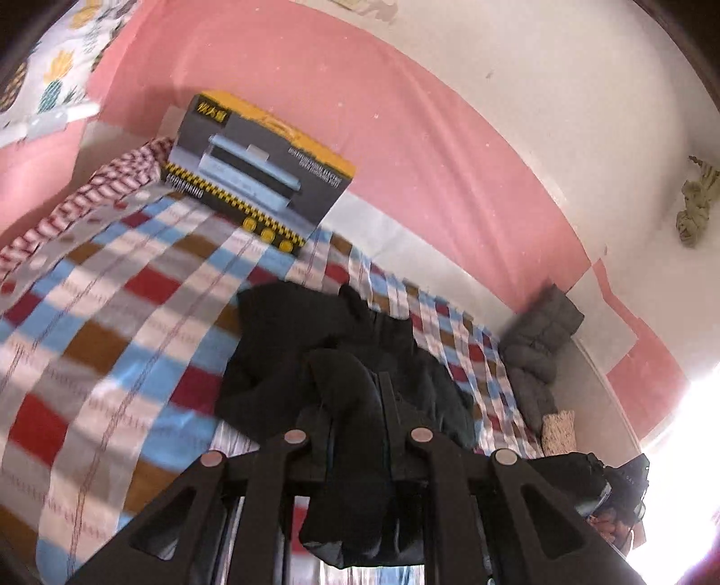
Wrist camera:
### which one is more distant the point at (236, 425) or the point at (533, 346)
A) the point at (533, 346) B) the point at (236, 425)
A) the point at (533, 346)

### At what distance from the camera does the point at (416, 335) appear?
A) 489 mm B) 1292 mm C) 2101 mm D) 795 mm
D) 795 mm

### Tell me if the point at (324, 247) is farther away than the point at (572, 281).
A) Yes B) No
B) No

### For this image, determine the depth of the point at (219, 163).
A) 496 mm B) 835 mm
A) 496 mm

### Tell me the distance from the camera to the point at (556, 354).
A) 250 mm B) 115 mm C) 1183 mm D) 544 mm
C) 1183 mm

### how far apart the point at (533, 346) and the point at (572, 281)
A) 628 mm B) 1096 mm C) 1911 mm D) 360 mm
D) 360 mm

